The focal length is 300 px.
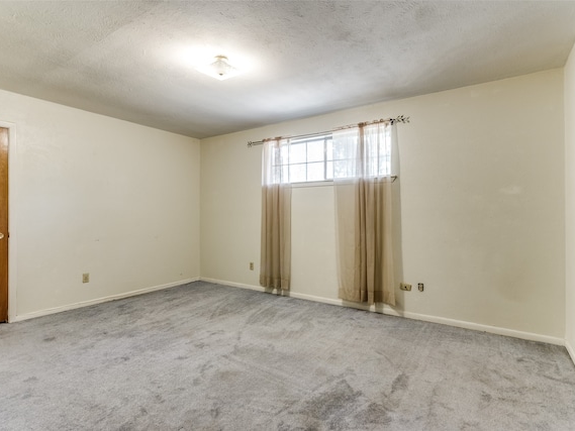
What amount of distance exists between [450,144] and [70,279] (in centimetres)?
471

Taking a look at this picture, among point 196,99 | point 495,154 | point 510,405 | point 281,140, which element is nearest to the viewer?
point 510,405

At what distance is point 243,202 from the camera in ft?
15.9

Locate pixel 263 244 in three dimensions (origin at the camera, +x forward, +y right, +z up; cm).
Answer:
(444, -36, -43)

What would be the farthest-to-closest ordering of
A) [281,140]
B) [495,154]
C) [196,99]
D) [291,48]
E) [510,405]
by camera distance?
[281,140] > [196,99] > [495,154] > [291,48] > [510,405]

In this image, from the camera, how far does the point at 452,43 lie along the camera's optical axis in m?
2.28

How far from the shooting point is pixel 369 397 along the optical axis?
1.90m

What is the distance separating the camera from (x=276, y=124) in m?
4.47

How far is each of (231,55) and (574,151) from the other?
9.28 ft

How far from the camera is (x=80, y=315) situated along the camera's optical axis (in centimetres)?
350

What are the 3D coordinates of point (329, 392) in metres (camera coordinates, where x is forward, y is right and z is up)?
(1.96, 0.28, -1.16)

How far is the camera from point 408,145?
338cm

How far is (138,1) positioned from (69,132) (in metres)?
2.63

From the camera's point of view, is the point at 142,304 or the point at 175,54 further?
the point at 142,304

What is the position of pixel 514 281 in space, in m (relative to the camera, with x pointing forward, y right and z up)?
(2.81, 2.17, -0.63)

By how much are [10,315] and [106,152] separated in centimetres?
217

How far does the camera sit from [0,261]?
128 inches

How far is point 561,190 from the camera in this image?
2.64 meters

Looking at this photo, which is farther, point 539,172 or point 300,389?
point 539,172

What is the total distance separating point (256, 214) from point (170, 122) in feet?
6.00

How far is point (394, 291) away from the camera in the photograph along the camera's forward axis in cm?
342

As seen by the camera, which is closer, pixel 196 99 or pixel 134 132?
pixel 196 99

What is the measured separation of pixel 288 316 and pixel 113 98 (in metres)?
3.19
